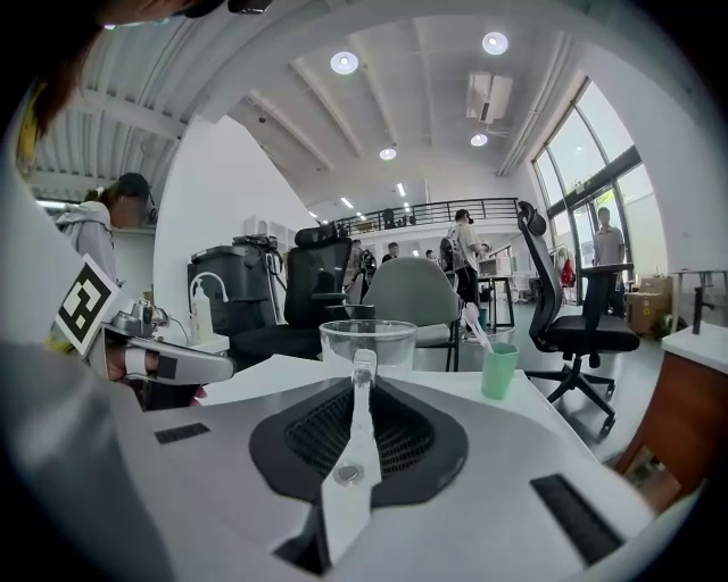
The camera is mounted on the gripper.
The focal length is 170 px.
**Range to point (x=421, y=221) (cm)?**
Approximately 533.2 centimeters.

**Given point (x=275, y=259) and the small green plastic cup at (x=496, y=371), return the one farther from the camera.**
Point (x=275, y=259).

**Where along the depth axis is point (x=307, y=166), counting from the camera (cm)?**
Approximately 525.7 centimeters.

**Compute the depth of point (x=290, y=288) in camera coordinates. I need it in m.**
Approximately 1.139 meters.

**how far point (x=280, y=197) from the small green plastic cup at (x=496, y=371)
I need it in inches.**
Approximately 147.8 inches.

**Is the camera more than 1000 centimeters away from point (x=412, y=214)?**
No.

